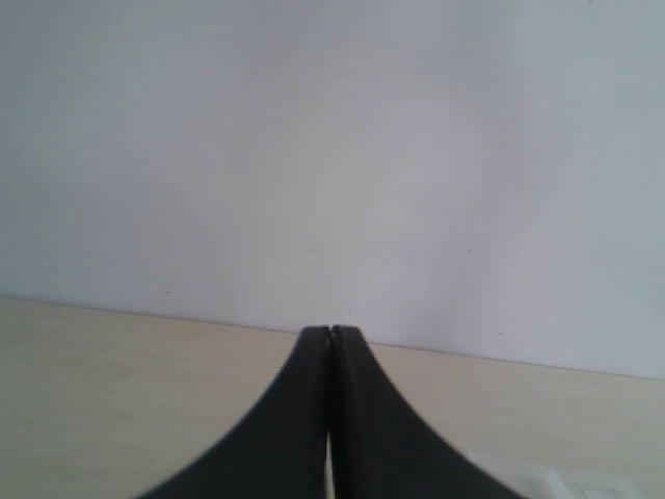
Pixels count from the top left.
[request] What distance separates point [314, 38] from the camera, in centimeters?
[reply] 59.7 cm from the camera.
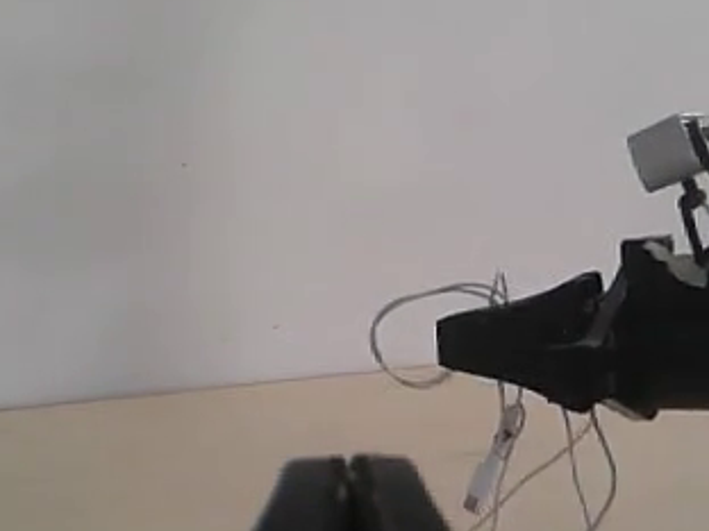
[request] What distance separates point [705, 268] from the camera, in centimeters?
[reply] 41.4 cm from the camera.
